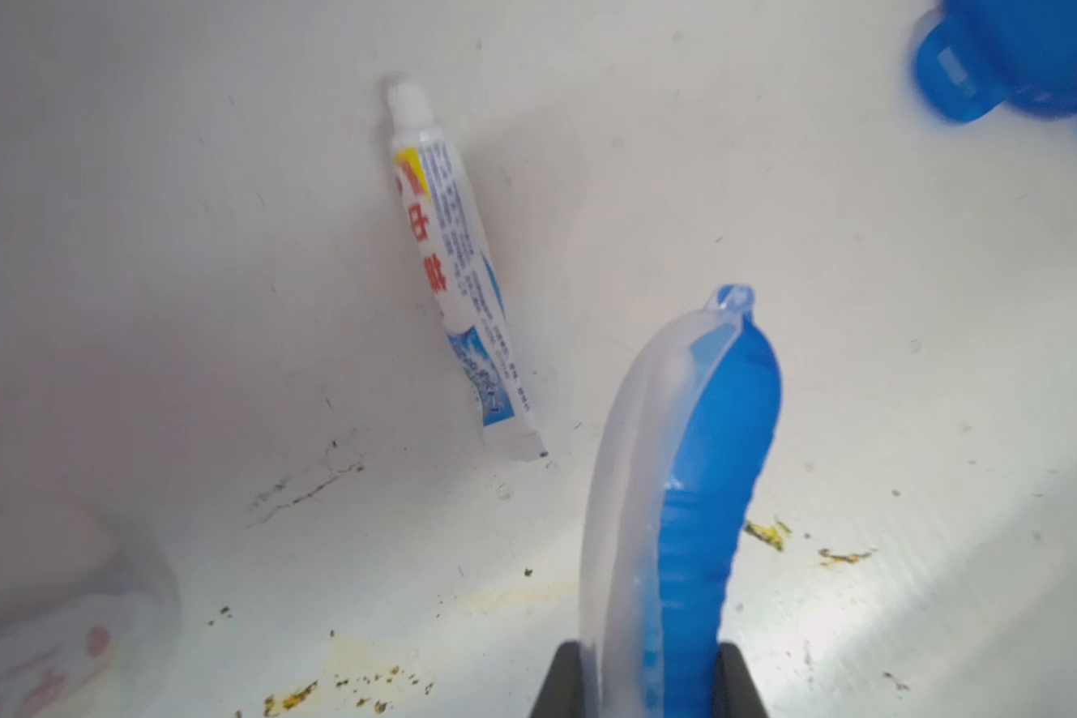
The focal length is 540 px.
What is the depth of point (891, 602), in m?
0.18
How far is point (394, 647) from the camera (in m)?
0.15
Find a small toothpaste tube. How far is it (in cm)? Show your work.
Pixel: (459, 266)
Edges: (427, 279), (489, 260)
Size in pixels = sqrt((489 - 427)^2 + (279 - 260)^2) = 65 px
Real size: about 1.9 cm
Depth = focal length * real size / size in pixels = 540 * 1.9 / 65 = 15.8 cm
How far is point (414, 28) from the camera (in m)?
0.16
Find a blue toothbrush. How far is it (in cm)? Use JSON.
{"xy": [688, 470], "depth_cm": 8.6}
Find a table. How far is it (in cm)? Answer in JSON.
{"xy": [337, 687], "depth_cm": 15.3}
